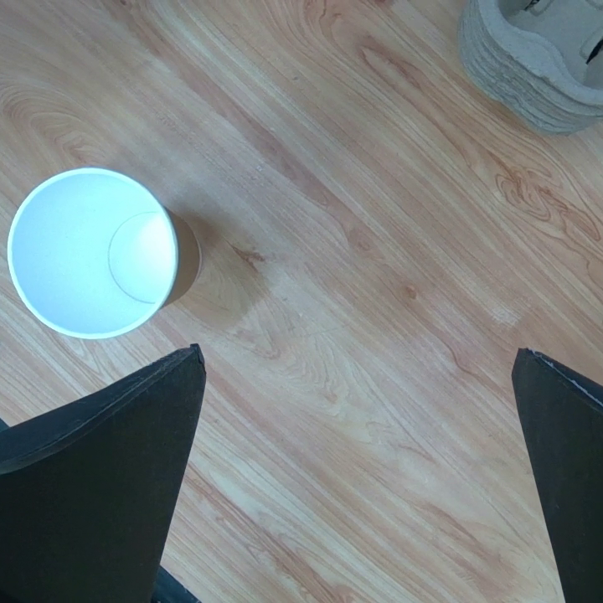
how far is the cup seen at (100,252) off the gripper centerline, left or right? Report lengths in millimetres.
left 171

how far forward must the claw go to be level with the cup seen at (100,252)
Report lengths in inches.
6.6

